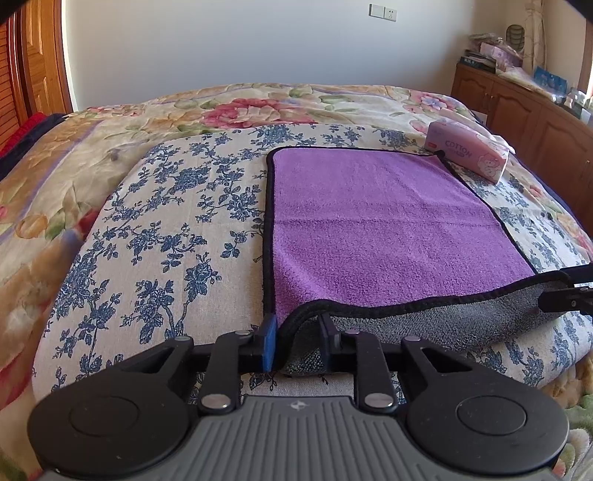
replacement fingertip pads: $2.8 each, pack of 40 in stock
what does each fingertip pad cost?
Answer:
Each fingertip pad costs $2.8.
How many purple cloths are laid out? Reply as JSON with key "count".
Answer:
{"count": 1}
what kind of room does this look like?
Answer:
It looks like a bedroom, with the work laid out on a bed.
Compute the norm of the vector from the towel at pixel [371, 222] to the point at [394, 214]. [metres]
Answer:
I get 0.033 m.
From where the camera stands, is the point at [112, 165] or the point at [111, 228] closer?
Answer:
The point at [111, 228] is closest.
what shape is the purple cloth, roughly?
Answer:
roughly rectangular
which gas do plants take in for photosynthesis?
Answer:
carbon dioxide
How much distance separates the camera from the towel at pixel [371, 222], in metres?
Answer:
Roughly 0.260 m.
